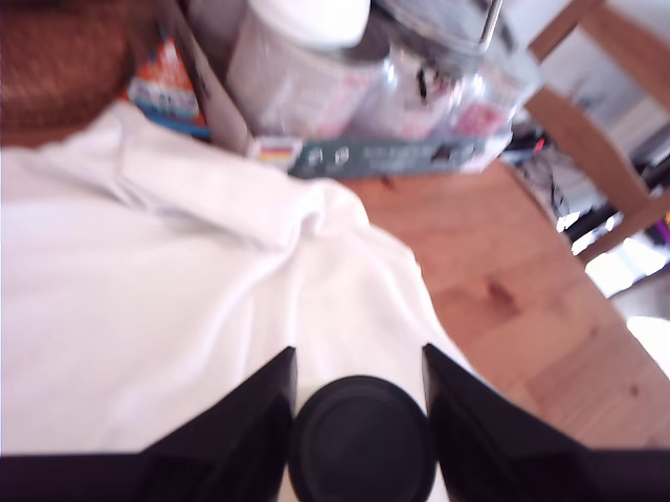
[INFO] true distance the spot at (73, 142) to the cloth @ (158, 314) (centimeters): 14
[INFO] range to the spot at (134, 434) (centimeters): 24
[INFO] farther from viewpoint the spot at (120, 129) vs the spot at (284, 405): spot at (120, 129)
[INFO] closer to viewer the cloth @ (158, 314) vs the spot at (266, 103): cloth @ (158, 314)
